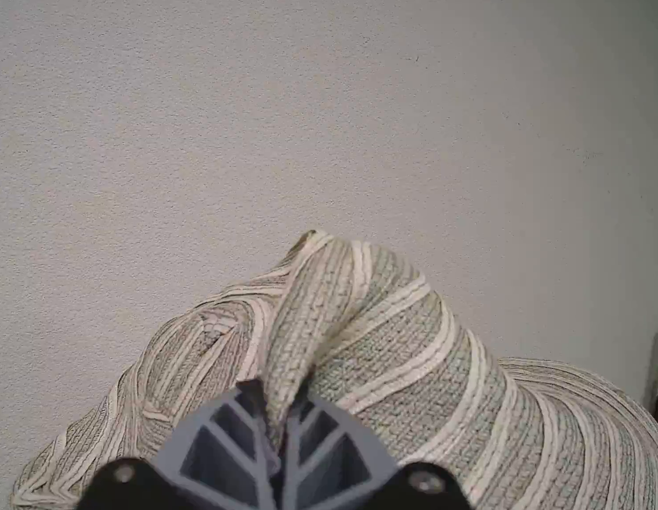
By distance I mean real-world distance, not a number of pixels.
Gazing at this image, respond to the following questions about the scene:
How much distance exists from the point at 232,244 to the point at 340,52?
32.0 centimetres

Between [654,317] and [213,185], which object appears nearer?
[213,185]

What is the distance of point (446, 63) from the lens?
71.1cm

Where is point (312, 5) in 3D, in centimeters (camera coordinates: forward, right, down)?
(60.0, -1.9, -35.7)

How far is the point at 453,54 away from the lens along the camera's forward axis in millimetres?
718

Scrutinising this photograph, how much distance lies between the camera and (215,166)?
1.743 feet

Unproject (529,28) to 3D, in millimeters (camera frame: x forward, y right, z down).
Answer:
(814, 390, -434)

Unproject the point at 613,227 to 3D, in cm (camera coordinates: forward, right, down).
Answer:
(92.3, 61.4, -6.1)

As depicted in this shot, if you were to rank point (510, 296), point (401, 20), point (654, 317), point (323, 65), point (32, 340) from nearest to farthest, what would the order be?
point (32, 340) < point (323, 65) < point (401, 20) < point (510, 296) < point (654, 317)

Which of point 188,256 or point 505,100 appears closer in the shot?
point 188,256

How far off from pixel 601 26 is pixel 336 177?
2.677 ft

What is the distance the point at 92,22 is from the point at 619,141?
41.19 inches

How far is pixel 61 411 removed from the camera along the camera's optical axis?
437 millimetres

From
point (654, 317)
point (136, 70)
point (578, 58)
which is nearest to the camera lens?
point (136, 70)

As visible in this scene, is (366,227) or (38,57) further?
(366,227)

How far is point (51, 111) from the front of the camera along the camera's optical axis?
44.1 centimetres

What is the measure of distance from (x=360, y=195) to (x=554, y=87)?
51.0 cm

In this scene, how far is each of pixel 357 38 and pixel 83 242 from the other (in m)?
0.478

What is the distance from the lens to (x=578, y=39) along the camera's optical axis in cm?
89.1

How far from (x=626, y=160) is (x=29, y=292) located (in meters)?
1.167

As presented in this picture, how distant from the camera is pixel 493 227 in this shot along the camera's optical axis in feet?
2.453

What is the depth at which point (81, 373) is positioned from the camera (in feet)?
1.476

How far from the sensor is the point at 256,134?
0.557m
